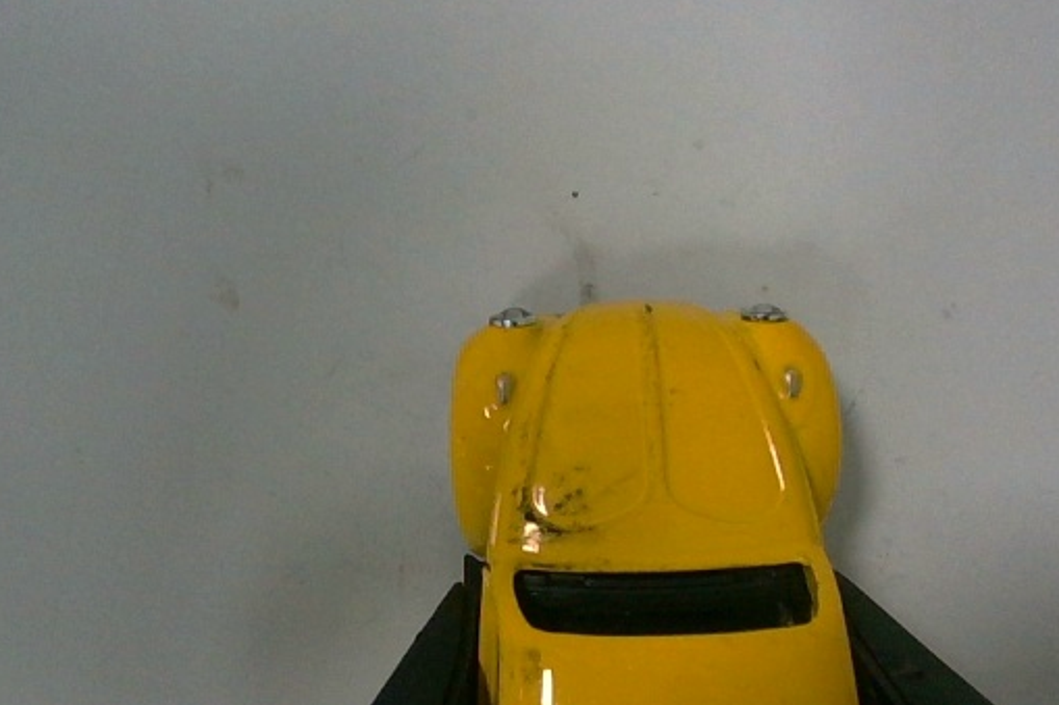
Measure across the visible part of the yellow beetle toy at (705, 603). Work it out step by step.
True size: about 3.6 cm
Edge pixels: (479, 614), (839, 598)
Size in pixels = sqrt((839 - 479)^2 + (614 - 598)^2) = 360 px
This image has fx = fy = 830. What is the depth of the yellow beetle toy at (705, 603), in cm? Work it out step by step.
Distance = focal length * true size / size in pixels = 830 * 3.6 / 360 = 8.3 cm
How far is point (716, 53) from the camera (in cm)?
13.7
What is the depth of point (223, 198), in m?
0.128
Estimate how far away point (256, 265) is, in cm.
12.6
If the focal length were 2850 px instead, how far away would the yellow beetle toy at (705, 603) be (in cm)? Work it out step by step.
Distance = focal length * true size / size in pixels = 2850 * 3.6 / 360 = 28.5 cm
